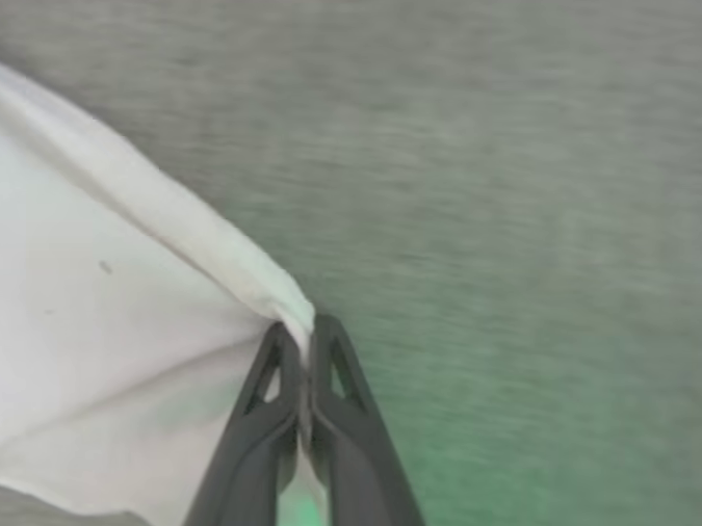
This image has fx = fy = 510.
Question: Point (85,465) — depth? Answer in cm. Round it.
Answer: It's roughly 11 centimetres from the lens.

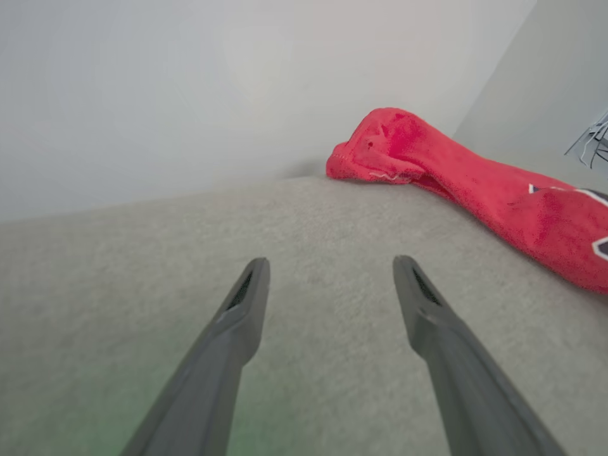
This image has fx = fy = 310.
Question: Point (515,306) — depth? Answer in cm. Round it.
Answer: It's roughly 19 centimetres from the lens.

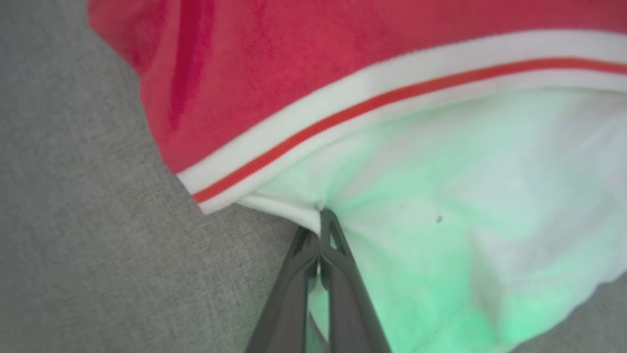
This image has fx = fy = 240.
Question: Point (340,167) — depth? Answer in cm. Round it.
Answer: It's roughly 8 centimetres from the lens.

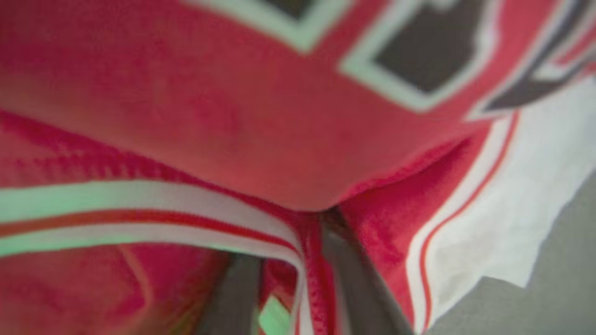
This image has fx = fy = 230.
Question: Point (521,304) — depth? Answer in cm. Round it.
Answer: It's roughly 16 centimetres from the lens.

